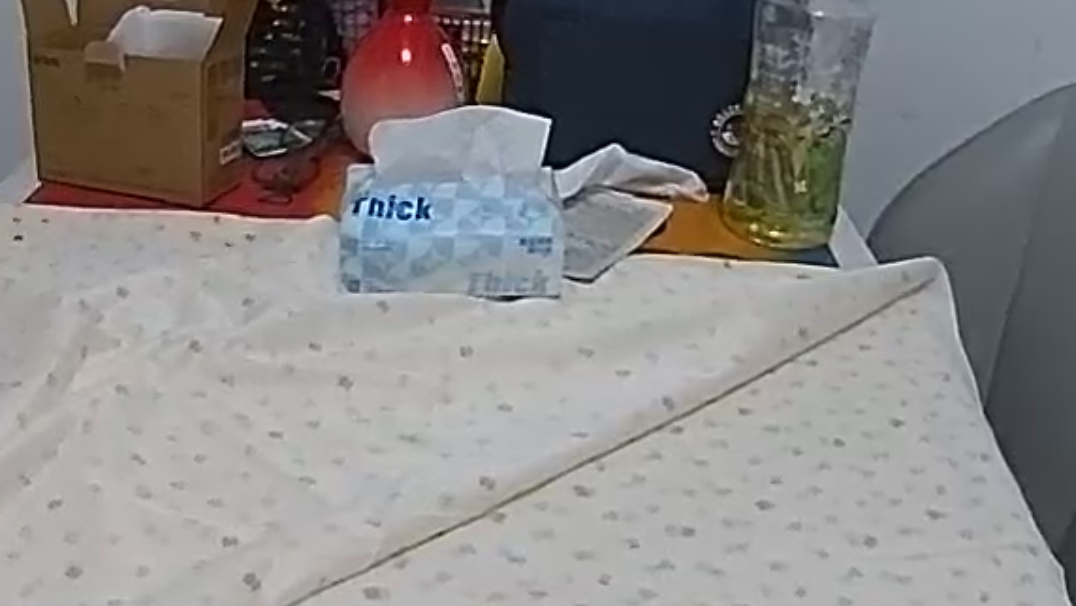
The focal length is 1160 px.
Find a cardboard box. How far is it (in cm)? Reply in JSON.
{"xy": [132, 125], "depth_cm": 77.9}
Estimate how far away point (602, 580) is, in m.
0.50
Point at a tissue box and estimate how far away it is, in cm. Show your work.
Location: (488, 236)
Edge pixels: (339, 228), (563, 236)
Size in the image = sqrt((563 - 339)**2 + (236 - 228)**2) = 224 px
True size ~ 13.5 cm
Depth = focal length * true size / size in the image = 1160 * 13.5 / 224 = 69.9 cm
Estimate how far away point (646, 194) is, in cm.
90.1
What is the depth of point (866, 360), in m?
0.72
